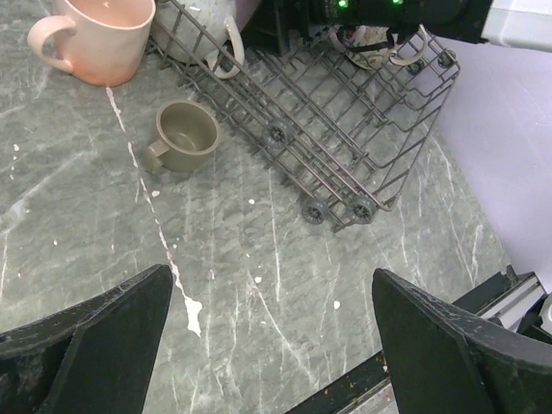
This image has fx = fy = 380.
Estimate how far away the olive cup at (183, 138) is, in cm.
40.7
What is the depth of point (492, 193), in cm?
73.7
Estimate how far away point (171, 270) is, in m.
0.371
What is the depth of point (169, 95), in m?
0.448
